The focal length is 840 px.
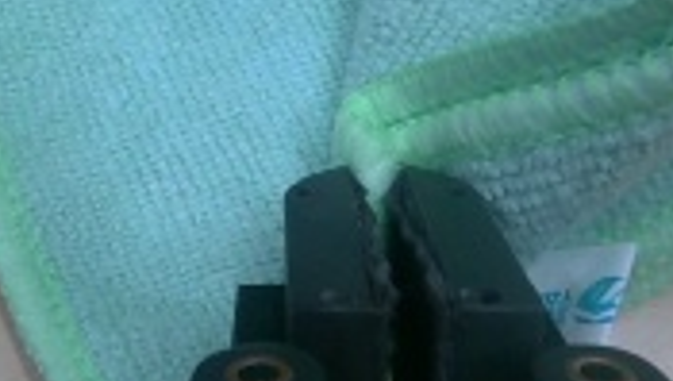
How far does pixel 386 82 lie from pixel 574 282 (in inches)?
1.21

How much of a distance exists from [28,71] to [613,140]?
0.077 meters

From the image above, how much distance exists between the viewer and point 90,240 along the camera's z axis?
0.330 ft

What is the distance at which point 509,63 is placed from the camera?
0.094 m

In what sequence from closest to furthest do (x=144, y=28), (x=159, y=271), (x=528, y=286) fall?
(x=528, y=286) → (x=159, y=271) → (x=144, y=28)

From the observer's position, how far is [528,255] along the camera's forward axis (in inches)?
3.71

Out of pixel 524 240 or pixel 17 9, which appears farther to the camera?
pixel 17 9

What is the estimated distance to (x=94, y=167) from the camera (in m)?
0.106

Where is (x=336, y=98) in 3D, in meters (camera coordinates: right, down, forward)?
(0.000, -0.012, 0.106)

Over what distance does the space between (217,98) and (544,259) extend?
0.046 meters

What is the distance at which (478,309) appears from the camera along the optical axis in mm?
72

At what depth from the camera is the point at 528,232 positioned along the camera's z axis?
0.306 ft

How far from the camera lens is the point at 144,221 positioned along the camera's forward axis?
0.329ft

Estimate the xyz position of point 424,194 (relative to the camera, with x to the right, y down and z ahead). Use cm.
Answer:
(0.9, 0.0, 9.1)

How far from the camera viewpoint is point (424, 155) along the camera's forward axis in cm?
9.6

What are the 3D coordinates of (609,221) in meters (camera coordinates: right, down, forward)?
(0.031, 0.004, 0.097)

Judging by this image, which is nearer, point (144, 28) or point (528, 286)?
point (528, 286)

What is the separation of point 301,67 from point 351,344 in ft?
0.158

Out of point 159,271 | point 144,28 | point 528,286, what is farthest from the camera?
point 144,28

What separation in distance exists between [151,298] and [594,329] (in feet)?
0.164

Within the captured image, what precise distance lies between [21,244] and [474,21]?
61 mm

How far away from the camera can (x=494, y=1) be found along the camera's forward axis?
98 millimetres
